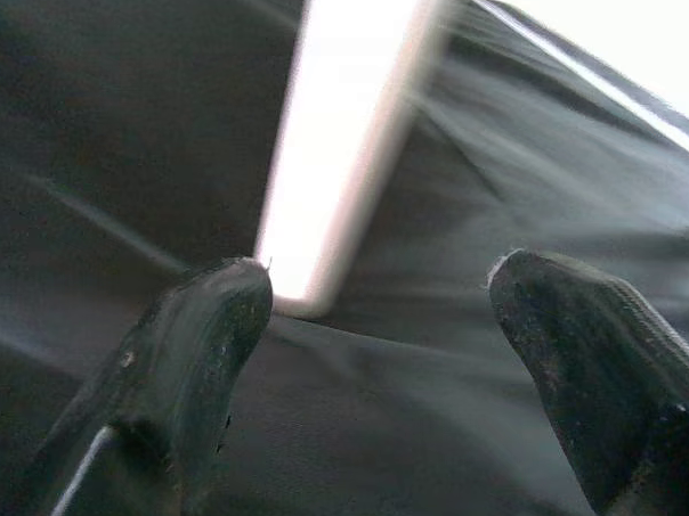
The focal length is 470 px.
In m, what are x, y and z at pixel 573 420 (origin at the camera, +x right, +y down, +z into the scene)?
(0.036, 0.026, 0.073)

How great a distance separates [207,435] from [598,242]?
1.098 feet

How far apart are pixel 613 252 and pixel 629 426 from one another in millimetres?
309

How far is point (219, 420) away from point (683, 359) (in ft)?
0.222

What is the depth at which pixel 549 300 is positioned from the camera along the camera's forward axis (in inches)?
3.15

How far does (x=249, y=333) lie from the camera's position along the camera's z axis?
0.087 metres

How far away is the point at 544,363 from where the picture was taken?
0.267ft

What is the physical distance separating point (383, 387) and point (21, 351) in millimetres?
125

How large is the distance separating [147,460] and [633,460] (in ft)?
0.208

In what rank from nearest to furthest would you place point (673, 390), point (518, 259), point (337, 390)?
point (673, 390), point (518, 259), point (337, 390)

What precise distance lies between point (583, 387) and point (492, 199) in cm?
26.6

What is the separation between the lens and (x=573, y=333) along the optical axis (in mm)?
73

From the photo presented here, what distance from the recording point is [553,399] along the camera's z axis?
0.079 m

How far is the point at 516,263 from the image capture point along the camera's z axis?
0.304 ft

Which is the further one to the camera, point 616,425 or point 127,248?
point 127,248

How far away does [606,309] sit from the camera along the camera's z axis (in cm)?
6.9

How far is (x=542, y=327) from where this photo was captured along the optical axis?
0.268 ft

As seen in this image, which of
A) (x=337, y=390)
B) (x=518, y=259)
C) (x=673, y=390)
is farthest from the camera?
(x=337, y=390)

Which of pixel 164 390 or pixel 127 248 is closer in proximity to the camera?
pixel 164 390

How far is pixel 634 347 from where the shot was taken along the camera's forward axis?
64 millimetres

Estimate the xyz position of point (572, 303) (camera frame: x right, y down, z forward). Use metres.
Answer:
(0.037, 0.007, 0.075)

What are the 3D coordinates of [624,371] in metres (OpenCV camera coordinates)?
(0.038, 0.016, 0.063)
